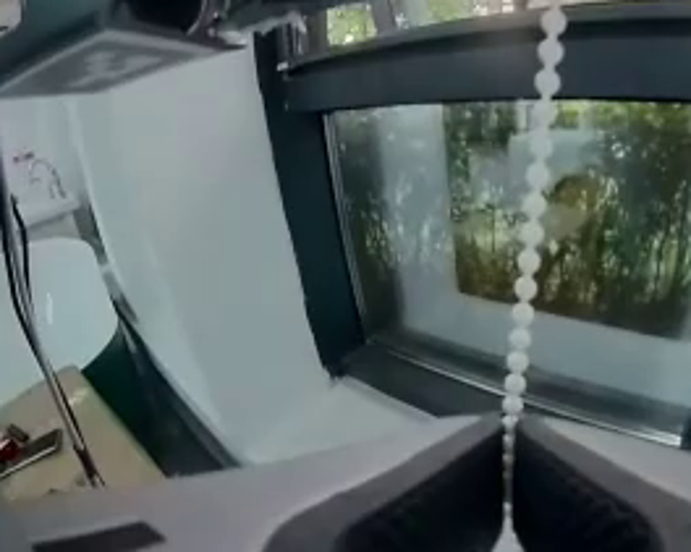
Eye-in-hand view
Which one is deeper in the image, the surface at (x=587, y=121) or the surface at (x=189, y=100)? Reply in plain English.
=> The surface at (x=189, y=100), it's more distant.
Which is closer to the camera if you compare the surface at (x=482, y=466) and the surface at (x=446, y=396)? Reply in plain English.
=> It's the surface at (x=482, y=466).
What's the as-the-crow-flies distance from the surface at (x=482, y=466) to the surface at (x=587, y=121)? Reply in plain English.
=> Roughly 0.541 m in a straight line.
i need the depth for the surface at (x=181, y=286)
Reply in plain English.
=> Around 0.710 m.
